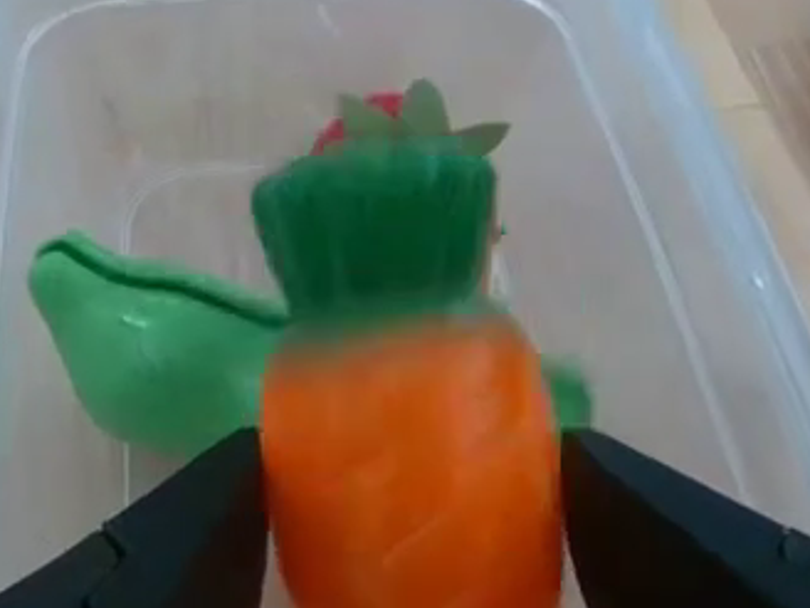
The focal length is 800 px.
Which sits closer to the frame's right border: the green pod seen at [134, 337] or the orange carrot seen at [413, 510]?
The orange carrot
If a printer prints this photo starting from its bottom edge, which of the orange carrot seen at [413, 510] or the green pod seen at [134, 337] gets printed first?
The orange carrot
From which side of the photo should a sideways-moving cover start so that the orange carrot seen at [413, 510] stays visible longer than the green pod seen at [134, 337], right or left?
Left
